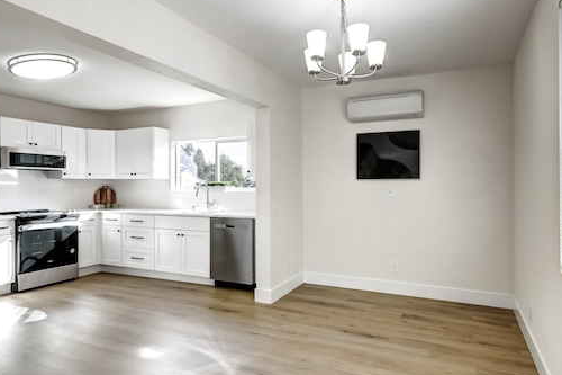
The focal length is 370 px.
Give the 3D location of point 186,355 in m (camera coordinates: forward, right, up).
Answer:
(2.86, -0.74, -1.31)

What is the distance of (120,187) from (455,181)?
5.37 m

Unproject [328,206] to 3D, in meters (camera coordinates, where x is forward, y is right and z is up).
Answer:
(4.77, 0.63, -0.25)

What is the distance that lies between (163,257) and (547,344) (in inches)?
178

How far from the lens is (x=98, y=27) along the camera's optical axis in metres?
2.20

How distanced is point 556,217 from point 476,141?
2.14 meters

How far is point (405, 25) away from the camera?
299 cm

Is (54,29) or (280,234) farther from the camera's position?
(280,234)

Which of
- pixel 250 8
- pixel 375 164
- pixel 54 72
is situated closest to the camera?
pixel 250 8

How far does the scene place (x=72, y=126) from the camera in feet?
19.8

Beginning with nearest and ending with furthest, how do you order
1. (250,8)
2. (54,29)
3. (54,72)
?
(54,29), (250,8), (54,72)

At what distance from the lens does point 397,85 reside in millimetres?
4389

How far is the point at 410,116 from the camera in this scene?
4223 mm

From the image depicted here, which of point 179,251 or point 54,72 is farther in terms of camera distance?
point 179,251

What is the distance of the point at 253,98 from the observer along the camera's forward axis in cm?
382

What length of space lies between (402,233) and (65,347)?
3572 mm

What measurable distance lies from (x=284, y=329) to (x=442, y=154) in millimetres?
2603

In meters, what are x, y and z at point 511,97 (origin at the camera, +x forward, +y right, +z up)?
(3.83, 2.43, 0.94)

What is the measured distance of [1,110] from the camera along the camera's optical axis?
516 centimetres

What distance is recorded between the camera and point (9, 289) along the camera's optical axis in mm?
4741

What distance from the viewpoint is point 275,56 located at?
371 cm

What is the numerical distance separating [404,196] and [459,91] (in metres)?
1.32

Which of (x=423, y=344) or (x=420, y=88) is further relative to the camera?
(x=420, y=88)
